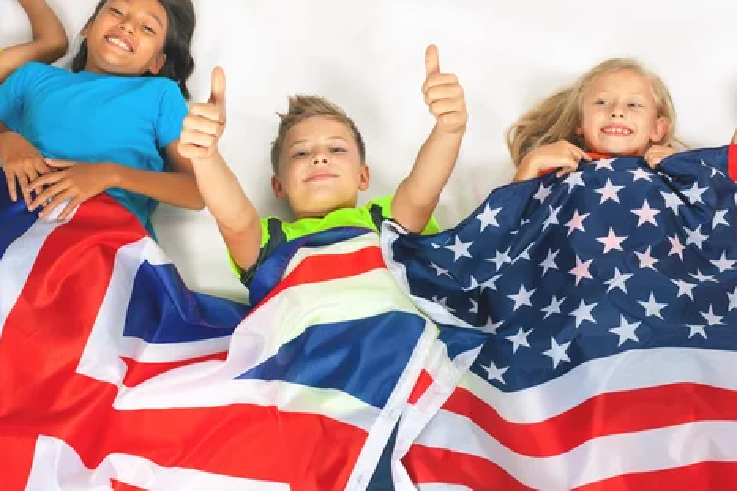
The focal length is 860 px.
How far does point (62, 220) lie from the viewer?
1316 mm

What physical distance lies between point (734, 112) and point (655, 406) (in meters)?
0.79

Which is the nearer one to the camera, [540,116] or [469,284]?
[469,284]

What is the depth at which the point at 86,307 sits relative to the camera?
1218 mm

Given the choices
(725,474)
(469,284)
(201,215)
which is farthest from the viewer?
(201,215)

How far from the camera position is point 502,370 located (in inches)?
47.4

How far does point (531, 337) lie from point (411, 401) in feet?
0.68

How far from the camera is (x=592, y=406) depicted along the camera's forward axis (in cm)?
114

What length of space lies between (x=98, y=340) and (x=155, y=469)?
0.20m

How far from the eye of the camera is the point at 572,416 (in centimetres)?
114

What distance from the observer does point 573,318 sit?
1.20 m

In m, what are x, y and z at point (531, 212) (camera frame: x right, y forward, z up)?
(0.26, 1.35, 0.05)

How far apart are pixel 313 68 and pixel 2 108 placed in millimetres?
567

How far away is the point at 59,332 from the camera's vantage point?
1176 mm

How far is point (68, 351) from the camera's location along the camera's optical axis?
116 centimetres

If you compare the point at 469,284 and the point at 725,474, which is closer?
the point at 725,474

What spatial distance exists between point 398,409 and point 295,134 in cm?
53

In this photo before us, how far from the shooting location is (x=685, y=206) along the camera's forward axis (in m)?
1.32

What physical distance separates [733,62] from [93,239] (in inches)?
50.2

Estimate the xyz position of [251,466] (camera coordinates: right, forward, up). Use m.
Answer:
(-0.15, 1.11, -0.29)

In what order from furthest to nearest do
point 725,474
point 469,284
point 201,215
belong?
point 201,215, point 469,284, point 725,474

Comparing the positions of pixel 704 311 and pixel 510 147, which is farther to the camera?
pixel 510 147

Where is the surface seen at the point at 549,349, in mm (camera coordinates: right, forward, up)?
(255, 1197, -147)
